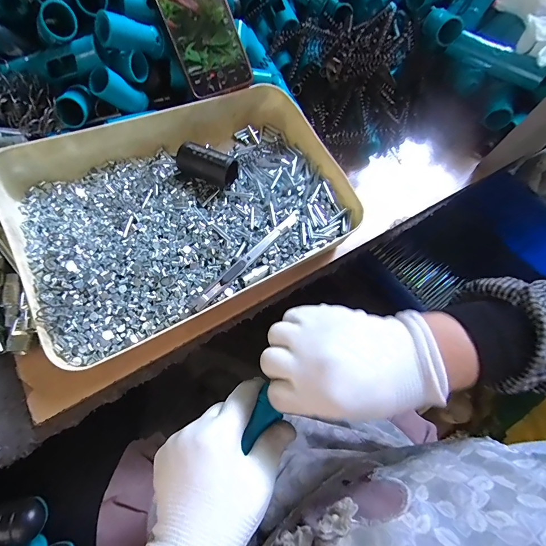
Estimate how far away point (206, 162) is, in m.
0.328
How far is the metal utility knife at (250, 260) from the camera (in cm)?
30.6
